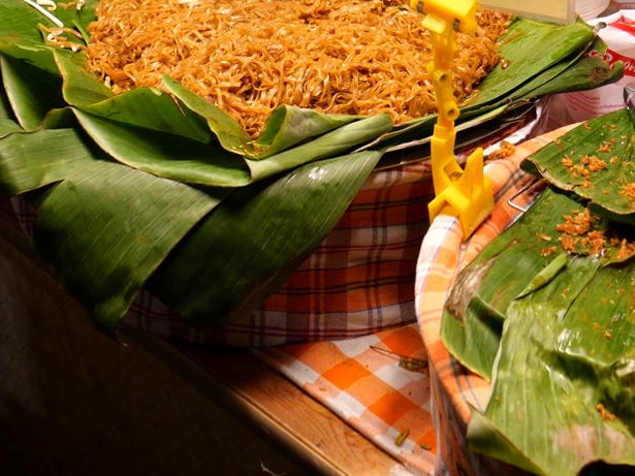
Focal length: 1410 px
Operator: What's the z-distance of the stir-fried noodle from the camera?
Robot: 1.32 m.
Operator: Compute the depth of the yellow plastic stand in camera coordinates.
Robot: 1.11 m.
